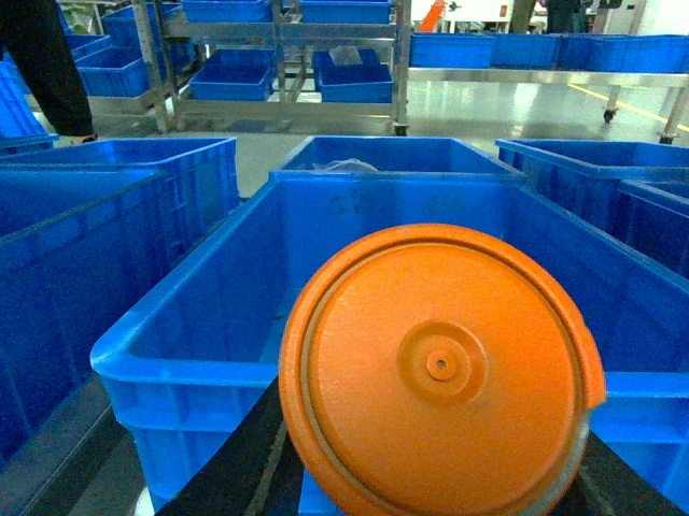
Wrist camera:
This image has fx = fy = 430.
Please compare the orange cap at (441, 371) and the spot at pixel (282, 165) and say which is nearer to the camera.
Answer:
the orange cap at (441, 371)
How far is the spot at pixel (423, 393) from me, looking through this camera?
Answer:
0.064 m
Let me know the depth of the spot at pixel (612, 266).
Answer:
0.330 m
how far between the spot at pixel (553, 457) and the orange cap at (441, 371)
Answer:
0.020 m
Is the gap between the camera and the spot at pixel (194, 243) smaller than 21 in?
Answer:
no
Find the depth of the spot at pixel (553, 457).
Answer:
0.061 m
